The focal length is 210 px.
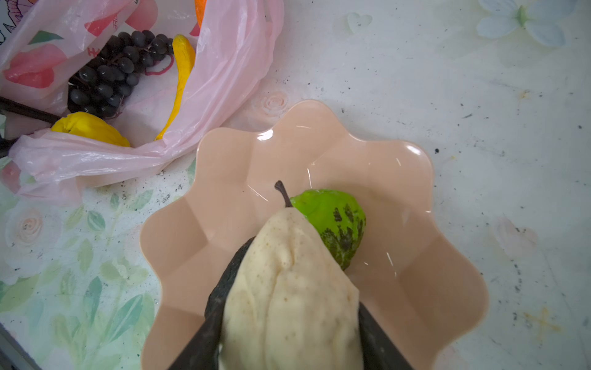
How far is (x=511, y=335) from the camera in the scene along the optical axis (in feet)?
0.58

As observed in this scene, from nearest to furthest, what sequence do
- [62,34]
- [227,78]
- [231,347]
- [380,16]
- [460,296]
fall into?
[231,347], [460,296], [227,78], [62,34], [380,16]

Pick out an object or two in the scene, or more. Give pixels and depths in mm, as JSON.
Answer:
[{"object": "peach bowl", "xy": [416, 192], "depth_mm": 164}, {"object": "green fruit", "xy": [335, 220], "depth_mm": 148}, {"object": "cream pear", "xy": [288, 281], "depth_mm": 76}]

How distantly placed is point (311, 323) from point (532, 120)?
30.9 centimetres

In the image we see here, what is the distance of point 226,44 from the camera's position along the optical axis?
19.2 centimetres

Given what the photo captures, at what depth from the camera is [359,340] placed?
76mm

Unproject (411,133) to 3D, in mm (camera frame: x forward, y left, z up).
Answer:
(233, -136, 64)

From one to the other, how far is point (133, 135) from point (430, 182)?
0.36 meters

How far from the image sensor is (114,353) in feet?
0.73

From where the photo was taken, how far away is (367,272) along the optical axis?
191 mm

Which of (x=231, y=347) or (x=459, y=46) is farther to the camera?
(x=459, y=46)

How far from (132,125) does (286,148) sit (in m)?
0.25

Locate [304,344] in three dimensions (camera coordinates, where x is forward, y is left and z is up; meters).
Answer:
(0.066, -0.005, -0.045)

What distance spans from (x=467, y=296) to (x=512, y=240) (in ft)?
0.37

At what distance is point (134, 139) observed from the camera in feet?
0.96

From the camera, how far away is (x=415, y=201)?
0.542ft

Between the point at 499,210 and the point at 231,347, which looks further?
the point at 499,210

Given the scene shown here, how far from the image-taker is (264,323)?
0.07 m
